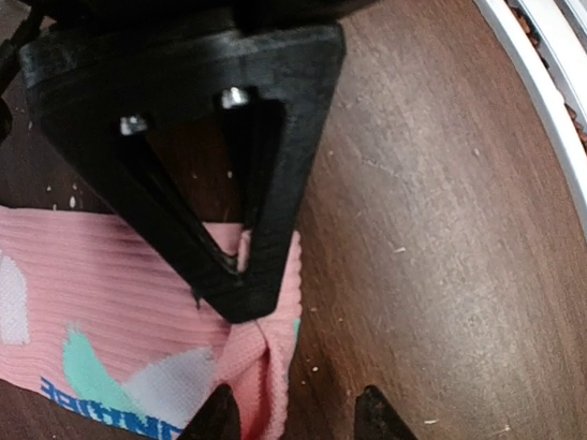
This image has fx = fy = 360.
- pixel (42, 341) distance to camera: 4.6 inches
- lens-to-pixel (470, 426) distance: 4.3 inches
- camera-to-pixel (160, 105) distance: 2.5 inches
- distance camera to pixel (439, 17): 4.8 inches
- pixel (338, 175) distance from lens: 4.7 inches
- estimated depth of pixel (501, 397): 4.3 inches
